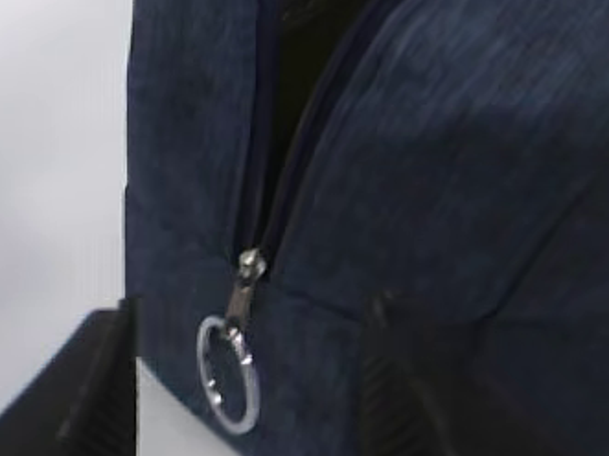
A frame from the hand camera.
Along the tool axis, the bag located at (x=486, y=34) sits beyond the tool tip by 0.062 m.
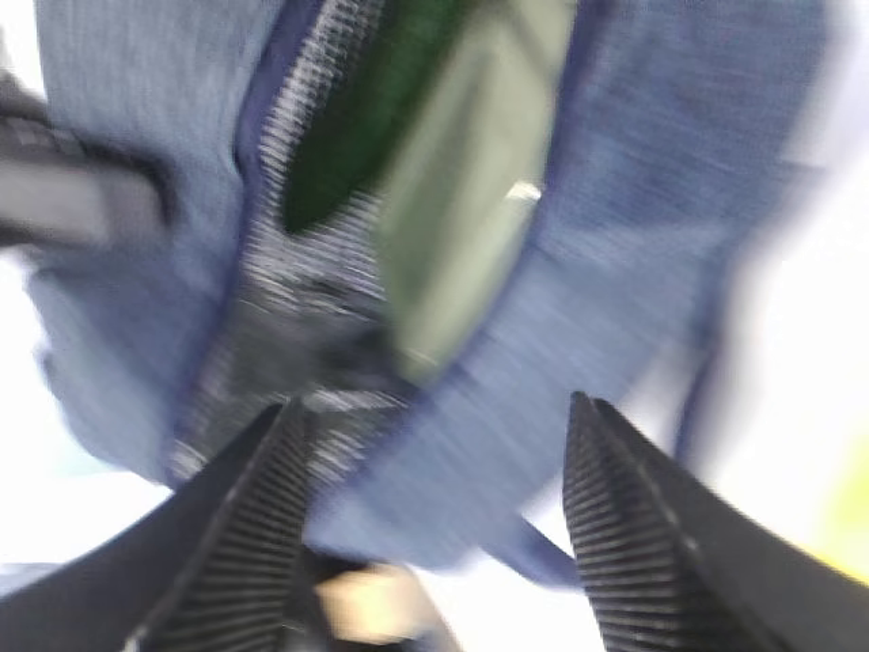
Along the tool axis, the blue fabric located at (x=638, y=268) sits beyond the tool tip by 0.054 m.
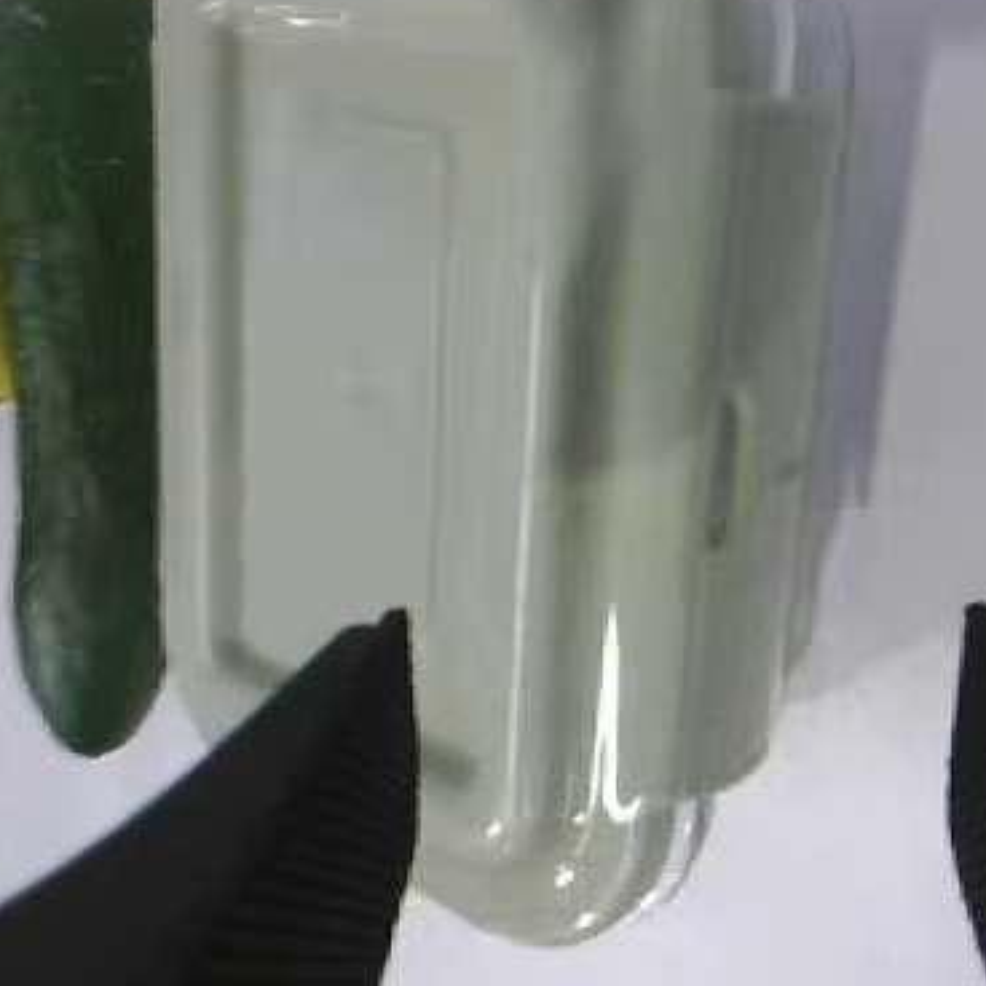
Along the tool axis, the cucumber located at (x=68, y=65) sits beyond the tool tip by 0.153 m.
